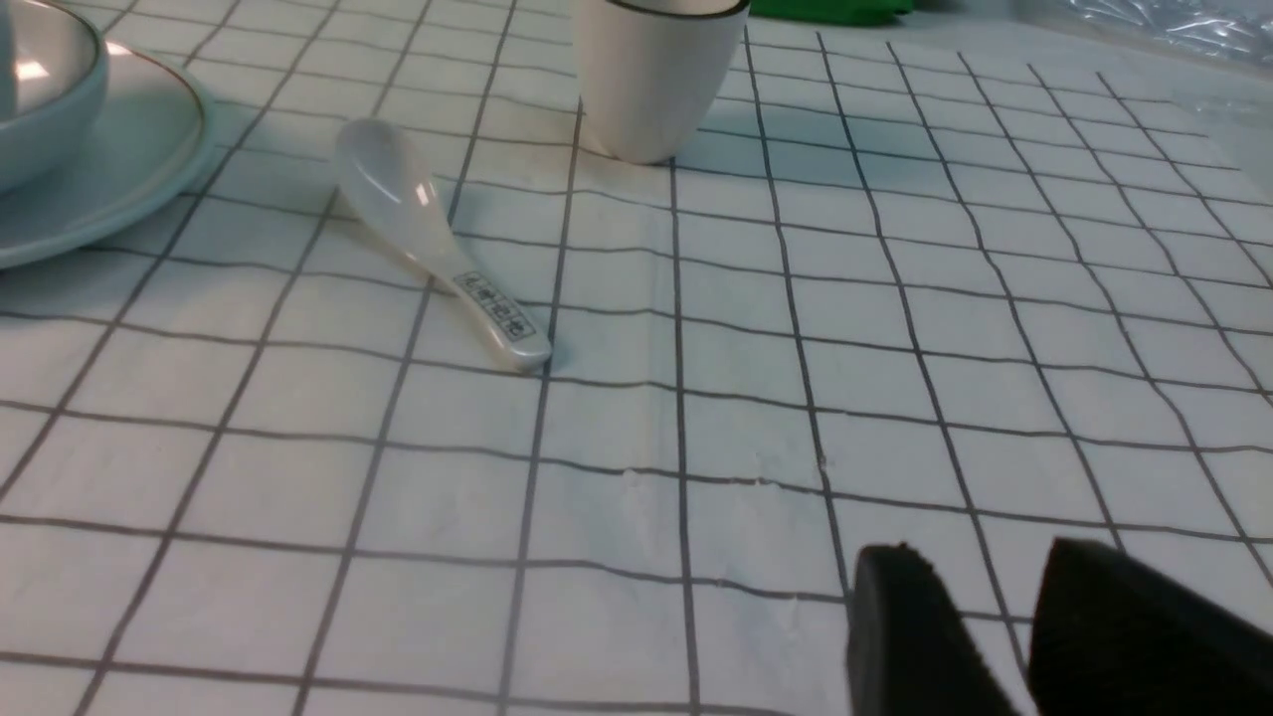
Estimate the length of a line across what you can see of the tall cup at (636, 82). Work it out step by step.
Real span ≈ 6.5 cm
Edges: (579, 82), (723, 82)
Span in pixels = 723 − 579 = 144 px
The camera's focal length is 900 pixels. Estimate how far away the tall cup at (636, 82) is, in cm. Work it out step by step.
Distance = focal length × real span ÷ span in pixels = 900 × 6.5 ÷ 144 = 40.6 cm
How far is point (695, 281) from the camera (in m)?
0.359
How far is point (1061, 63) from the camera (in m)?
0.590
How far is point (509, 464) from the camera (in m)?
0.277
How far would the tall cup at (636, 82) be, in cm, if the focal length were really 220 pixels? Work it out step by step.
Distance = focal length × real span ÷ span in pixels = 220 × 6.5 ÷ 144 = 9.9 cm
